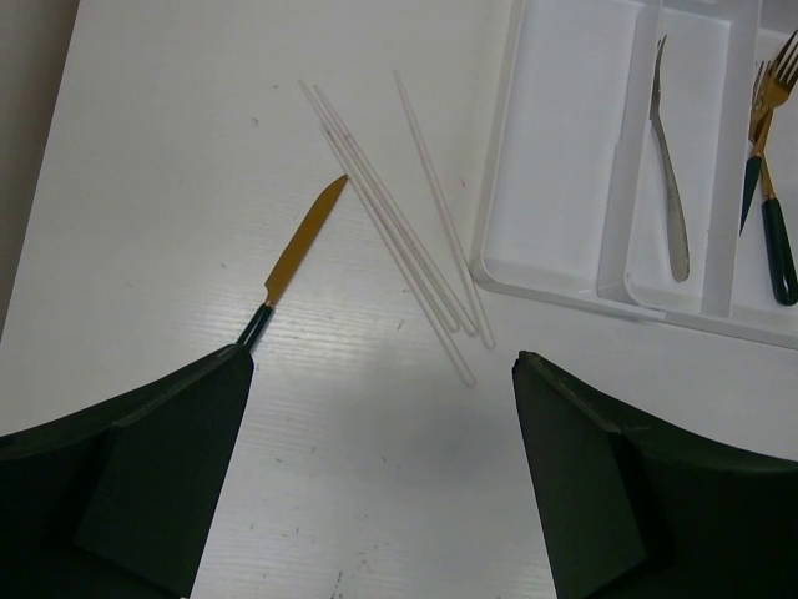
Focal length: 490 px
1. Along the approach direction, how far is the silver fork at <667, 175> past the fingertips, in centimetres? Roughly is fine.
24 centimetres
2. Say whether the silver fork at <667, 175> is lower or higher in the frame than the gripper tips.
higher
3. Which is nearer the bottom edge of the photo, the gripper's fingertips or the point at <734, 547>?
the point at <734, 547>
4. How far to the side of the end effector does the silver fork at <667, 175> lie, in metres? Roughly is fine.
right: 0.22 metres
